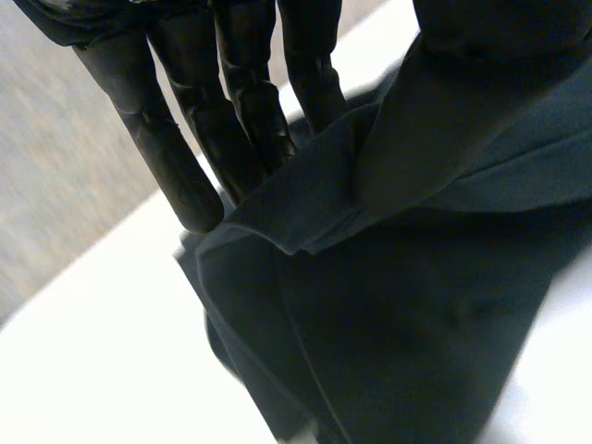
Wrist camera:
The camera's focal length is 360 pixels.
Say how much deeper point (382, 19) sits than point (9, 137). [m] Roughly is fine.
0.17 m behind.
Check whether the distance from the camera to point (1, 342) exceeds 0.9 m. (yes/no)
no
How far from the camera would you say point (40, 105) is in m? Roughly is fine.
Looks like 0.53 m.
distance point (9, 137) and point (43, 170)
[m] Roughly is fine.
They're about 0.06 m apart.
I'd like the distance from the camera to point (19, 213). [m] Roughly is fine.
That's 0.55 m.
